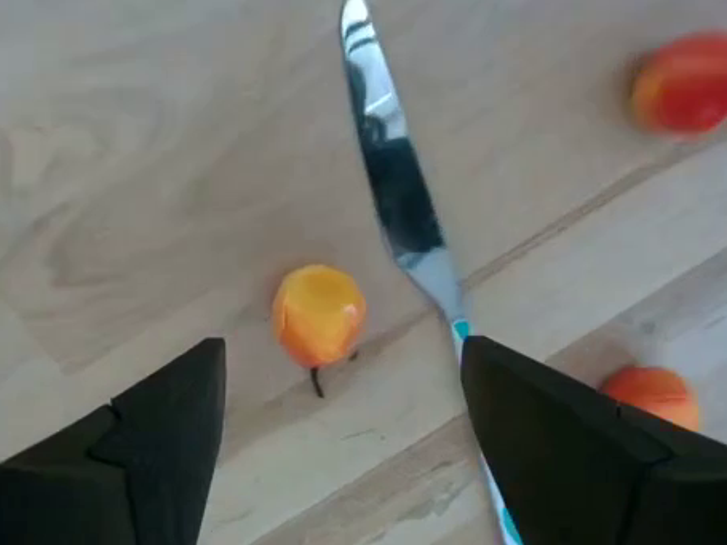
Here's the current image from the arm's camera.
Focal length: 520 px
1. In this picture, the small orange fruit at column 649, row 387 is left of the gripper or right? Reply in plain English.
To bring the tool in line with the small orange fruit at column 649, row 387, nudge it right.
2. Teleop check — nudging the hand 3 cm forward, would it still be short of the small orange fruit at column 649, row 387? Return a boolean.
true
